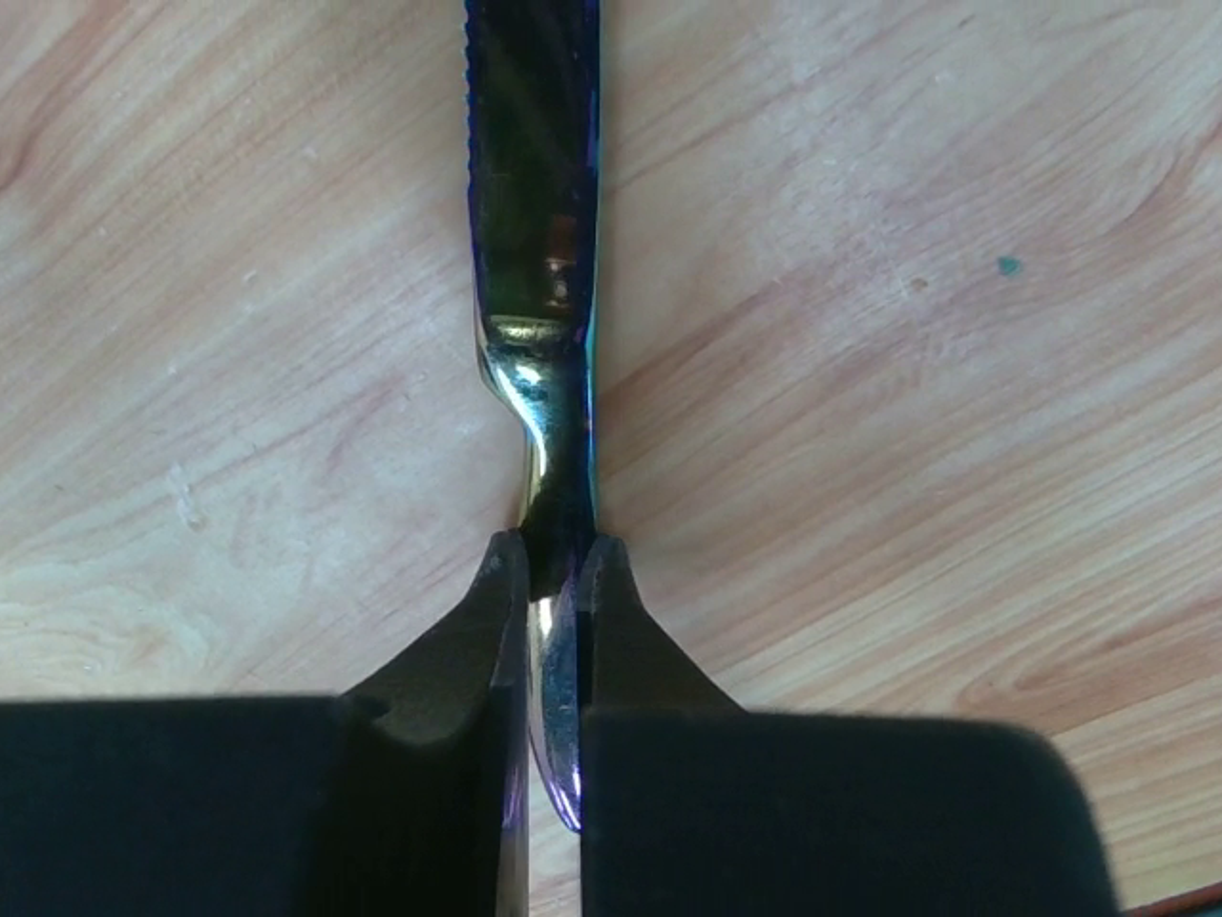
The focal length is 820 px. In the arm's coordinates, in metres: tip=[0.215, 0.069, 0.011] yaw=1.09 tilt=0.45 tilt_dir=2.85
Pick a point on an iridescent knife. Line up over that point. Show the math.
Iridescent knife: pixel (531, 37)
Spot straight below the gripper: (569, 551)
Offset right in the picture ≈ -0.004 m
Offset up in the picture ≈ 0.085 m
Picture right, in the arm's axes = (cos(yaw), sin(yaw)) = (cos(1.09), sin(1.09)) = (0.462, 0.887)
Picture up, in the arm's axes = (-sin(yaw), cos(yaw)) = (-0.887, 0.462)
Move = offset right × picture right + offset up × picture up = -0.004 × (0.462, 0.887) + 0.085 × (-0.887, 0.462) = (-0.077, 0.036) m
Target = tip + move = (0.215, 0.069) + (-0.077, 0.036) = (0.138, 0.105) m
Distance to move = √((-0.077)² + 0.036²) = 0.085 m
Lined up before the move (within 0.02 m)? 0.085 ≥ 0.02, so no
